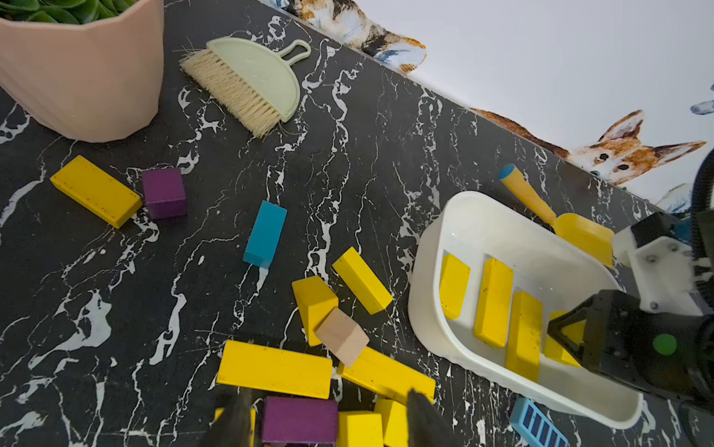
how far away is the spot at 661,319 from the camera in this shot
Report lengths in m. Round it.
0.26 m
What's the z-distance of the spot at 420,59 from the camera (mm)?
497 mm
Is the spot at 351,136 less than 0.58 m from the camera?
yes
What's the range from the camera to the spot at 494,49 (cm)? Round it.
47 cm
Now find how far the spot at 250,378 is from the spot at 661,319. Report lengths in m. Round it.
0.32 m
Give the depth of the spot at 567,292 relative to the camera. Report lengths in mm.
399 mm
